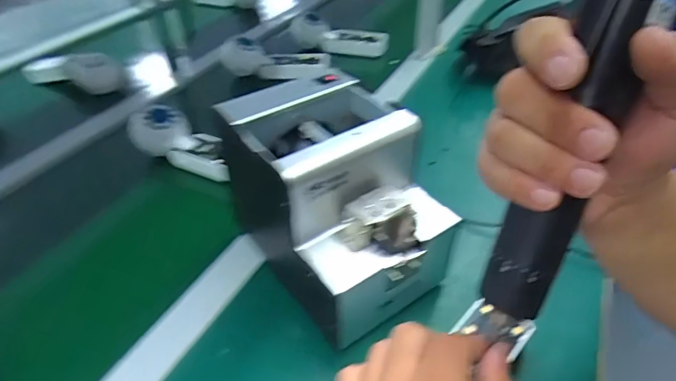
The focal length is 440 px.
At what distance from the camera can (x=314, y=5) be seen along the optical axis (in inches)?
54.03

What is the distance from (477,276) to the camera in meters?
0.414

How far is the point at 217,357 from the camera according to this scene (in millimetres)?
352

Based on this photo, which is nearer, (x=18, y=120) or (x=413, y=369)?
(x=413, y=369)

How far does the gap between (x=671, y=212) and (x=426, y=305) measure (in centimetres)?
20.3

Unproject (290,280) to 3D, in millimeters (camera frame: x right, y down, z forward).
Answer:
(-43, 81, 400)

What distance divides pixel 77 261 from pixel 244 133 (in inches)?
16.44

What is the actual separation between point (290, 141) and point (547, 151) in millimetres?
237

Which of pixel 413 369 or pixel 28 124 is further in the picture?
pixel 28 124

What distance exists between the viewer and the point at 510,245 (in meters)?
0.227

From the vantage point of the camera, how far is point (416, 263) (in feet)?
1.121

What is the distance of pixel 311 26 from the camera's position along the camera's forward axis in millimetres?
781

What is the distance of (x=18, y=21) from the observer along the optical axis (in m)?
1.085

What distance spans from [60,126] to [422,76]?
0.603m

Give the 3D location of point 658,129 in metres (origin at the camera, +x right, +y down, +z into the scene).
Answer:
(0.145, -0.028, 0.200)

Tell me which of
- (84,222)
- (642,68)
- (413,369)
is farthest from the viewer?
(84,222)

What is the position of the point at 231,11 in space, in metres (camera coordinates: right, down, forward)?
(-0.246, -0.415, 1.023)

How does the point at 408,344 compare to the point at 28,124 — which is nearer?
the point at 408,344

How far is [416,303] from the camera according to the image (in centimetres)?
38.7

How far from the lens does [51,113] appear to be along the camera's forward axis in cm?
73.9

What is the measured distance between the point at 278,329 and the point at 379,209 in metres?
0.132

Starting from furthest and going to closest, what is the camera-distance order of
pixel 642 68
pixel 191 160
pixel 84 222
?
pixel 84 222 > pixel 191 160 > pixel 642 68

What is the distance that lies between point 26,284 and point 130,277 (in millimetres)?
129
